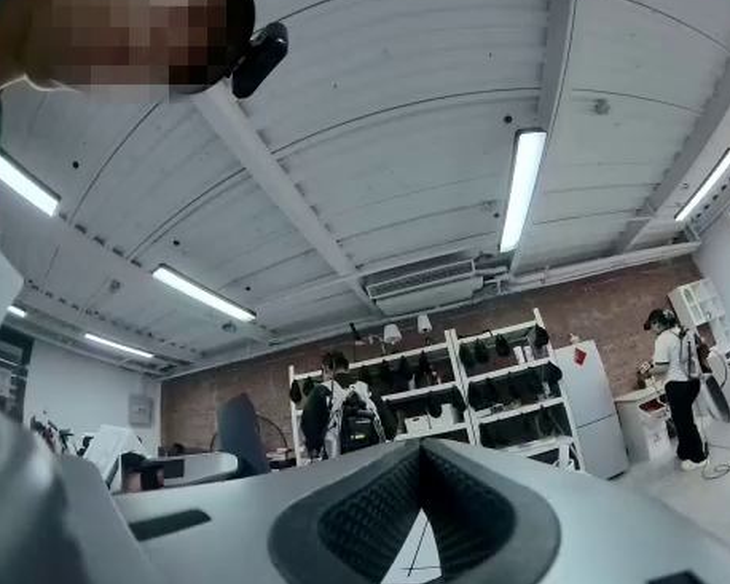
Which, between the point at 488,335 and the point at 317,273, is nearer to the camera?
the point at 488,335

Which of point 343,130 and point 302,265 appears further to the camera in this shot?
point 302,265

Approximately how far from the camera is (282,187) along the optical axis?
1644 mm

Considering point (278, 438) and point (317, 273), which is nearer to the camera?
point (317, 273)

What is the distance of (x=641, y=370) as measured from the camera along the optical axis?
1628 mm

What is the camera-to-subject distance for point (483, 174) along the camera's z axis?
1708 millimetres

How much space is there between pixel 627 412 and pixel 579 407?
0.770 meters

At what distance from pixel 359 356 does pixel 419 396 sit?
3.744ft

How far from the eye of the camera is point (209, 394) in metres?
4.194

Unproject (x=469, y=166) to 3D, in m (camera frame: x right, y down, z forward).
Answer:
(0.742, -0.981, 1.654)

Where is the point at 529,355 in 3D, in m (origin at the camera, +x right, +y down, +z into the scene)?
(1.588, 0.591, 1.932)

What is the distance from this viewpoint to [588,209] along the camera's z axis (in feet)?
6.214

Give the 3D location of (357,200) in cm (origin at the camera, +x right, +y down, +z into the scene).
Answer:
(-7.3, -73.6, 195.3)

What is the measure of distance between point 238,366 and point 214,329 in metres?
0.812

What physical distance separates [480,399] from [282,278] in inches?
97.36

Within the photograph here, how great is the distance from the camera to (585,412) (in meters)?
1.435

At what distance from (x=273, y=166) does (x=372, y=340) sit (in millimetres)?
2063

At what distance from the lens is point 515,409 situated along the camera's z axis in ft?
5.911

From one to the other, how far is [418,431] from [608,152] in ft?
10.148

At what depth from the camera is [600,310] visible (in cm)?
221.0

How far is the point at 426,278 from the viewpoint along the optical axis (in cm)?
259.6
